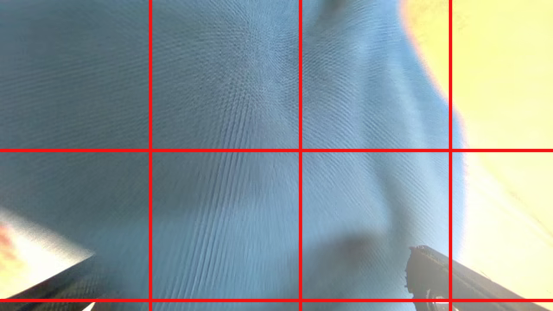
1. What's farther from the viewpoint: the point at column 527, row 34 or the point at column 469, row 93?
point at column 469, row 93
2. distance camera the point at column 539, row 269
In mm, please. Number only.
418
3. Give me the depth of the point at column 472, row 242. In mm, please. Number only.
377
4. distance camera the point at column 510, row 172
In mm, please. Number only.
393
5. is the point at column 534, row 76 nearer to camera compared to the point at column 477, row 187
Yep
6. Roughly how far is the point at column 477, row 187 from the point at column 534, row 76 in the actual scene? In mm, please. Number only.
170
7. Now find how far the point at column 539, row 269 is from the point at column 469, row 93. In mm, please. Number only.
304
